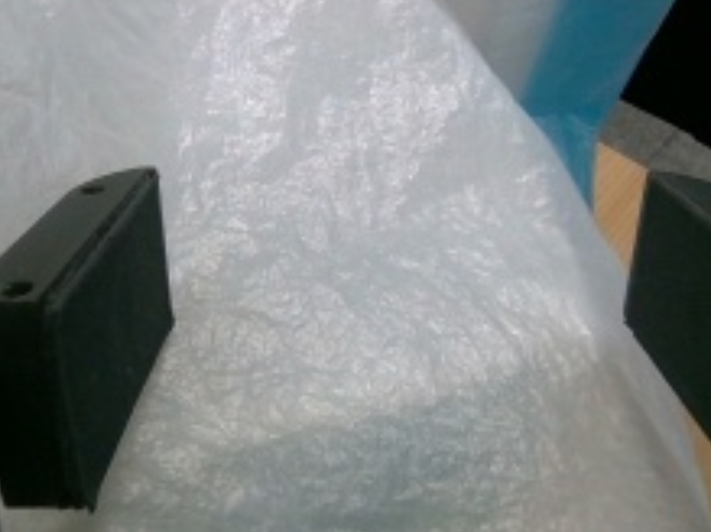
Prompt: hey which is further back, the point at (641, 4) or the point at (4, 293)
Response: The point at (641, 4) is further.

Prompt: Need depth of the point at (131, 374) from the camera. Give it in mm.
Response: It's roughly 94 millimeters from the lens.

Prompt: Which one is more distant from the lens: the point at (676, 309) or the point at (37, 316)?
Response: My answer is the point at (676, 309).

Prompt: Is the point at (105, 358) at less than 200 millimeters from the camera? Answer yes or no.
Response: Yes

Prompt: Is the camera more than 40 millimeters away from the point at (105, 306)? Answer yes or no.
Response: Yes

